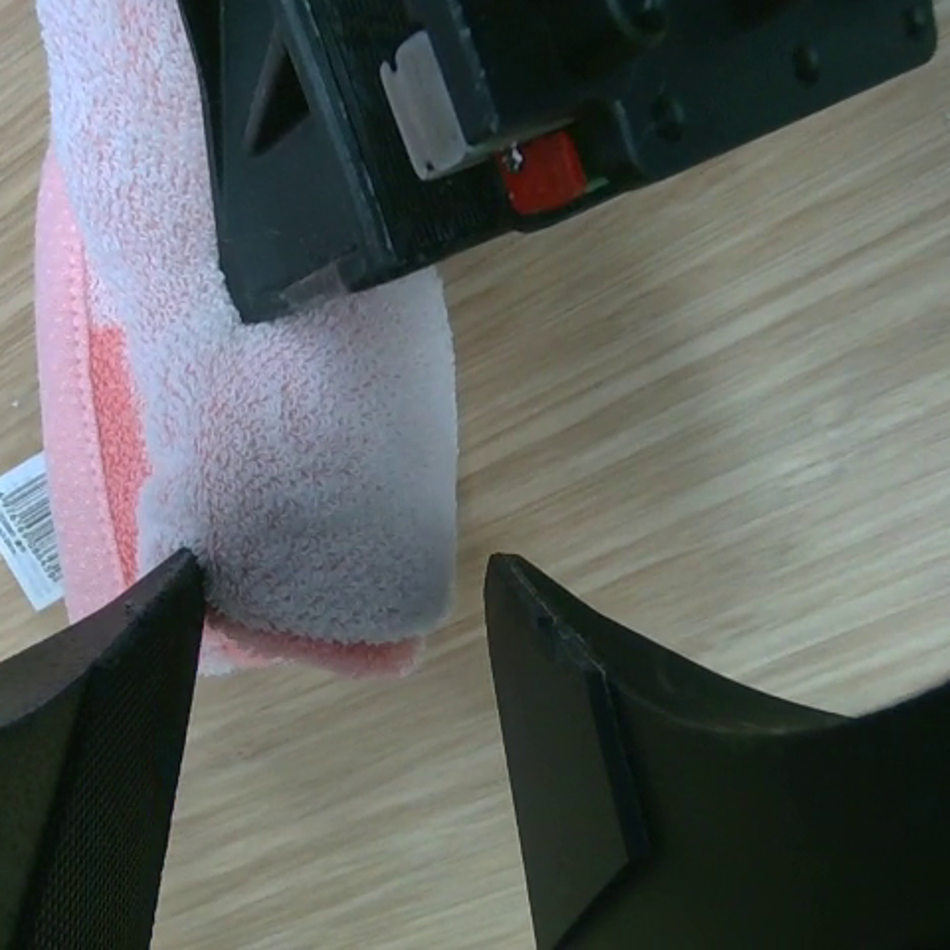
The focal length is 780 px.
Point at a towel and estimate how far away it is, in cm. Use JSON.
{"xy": [282, 450], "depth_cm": 12.3}
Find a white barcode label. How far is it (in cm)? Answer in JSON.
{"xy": [14, 505], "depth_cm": 19.6}
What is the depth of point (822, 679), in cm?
15.7
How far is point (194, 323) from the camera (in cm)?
13.6
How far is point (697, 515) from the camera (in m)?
0.159
